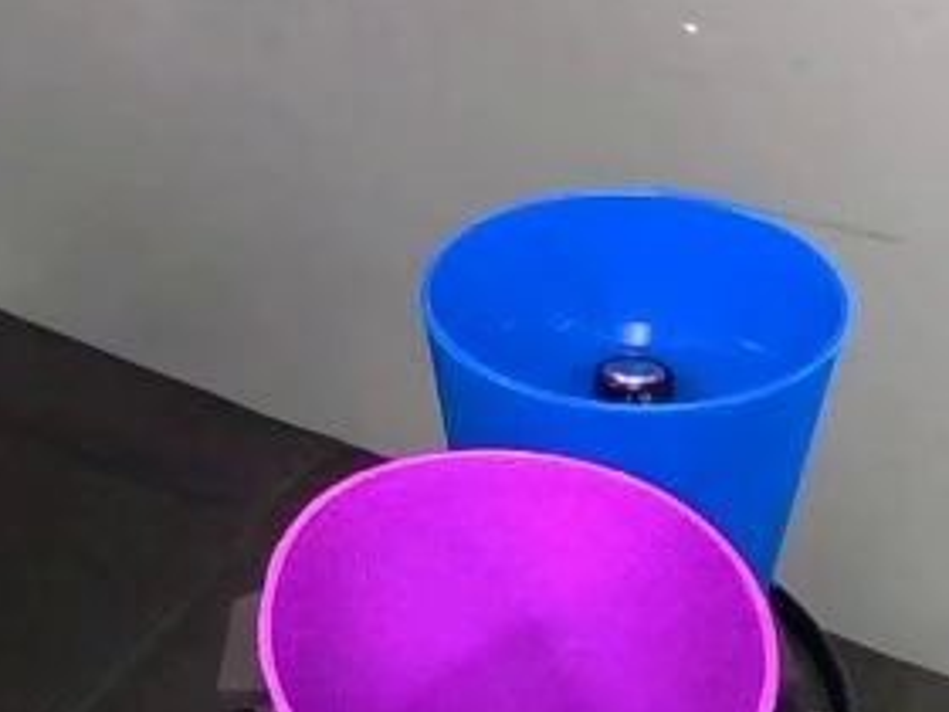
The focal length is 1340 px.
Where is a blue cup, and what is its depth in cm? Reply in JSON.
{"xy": [567, 303], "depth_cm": 22.7}
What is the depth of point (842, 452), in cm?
69.5
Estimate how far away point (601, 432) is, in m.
0.180
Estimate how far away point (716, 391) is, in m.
0.222
